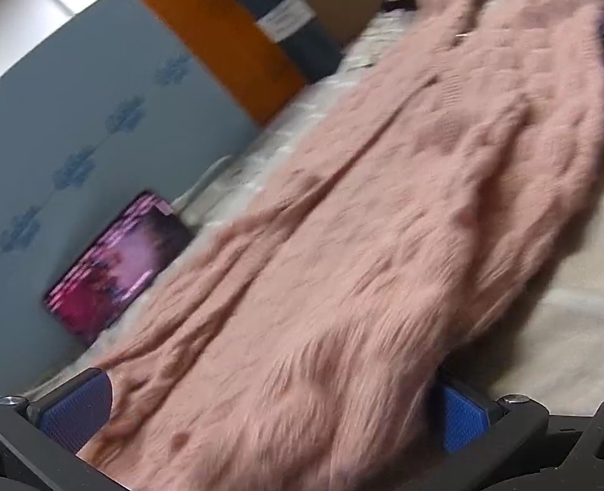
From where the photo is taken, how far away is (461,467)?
7.2cm

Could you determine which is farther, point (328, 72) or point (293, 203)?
point (328, 72)

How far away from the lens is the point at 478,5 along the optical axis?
37.4 cm

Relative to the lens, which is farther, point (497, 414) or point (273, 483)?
point (273, 483)

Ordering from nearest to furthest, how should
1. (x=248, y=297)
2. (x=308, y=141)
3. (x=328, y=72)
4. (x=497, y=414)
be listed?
(x=497, y=414) < (x=248, y=297) < (x=308, y=141) < (x=328, y=72)

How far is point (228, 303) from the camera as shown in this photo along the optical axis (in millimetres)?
273

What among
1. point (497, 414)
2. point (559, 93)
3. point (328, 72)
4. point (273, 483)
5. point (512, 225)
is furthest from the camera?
point (328, 72)

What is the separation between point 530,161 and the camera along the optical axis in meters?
0.17

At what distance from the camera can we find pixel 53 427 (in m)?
0.09

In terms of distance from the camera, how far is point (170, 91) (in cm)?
52.3

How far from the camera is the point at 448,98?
26.6cm

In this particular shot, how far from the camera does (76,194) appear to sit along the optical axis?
452 mm

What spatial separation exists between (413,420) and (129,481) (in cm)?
15.5

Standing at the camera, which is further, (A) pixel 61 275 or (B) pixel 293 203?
(A) pixel 61 275

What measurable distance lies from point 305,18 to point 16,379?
54.3 centimetres

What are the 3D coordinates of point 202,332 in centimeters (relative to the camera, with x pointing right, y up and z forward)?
(-5.7, -5.0, 26.6)

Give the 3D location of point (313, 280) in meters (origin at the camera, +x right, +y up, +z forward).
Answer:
(0.006, -0.018, 0.236)

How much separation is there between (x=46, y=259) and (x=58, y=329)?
73 mm

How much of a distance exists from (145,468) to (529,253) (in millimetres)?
191

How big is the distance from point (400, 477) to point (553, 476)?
62mm

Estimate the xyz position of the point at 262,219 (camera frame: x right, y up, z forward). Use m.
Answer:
(-0.025, 0.017, 0.300)

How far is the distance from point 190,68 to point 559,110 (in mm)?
463

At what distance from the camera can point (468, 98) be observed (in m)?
0.25
